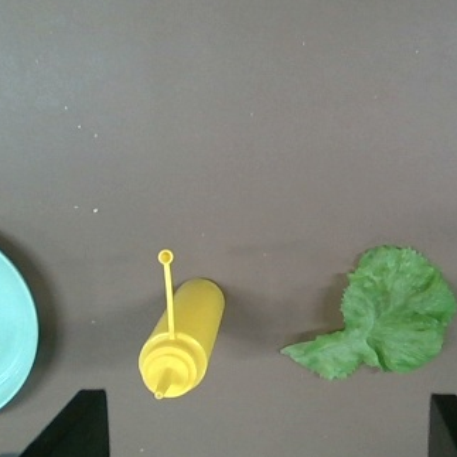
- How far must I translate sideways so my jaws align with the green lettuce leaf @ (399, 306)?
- 0.099 meters right
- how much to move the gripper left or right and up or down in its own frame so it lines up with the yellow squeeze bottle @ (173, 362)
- 0.081 meters left, 0.071 meters down
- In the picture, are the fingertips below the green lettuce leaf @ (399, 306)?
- yes
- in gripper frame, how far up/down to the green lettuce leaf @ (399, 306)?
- 0.077 meters down
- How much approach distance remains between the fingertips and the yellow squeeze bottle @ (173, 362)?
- approx. 0.202 meters
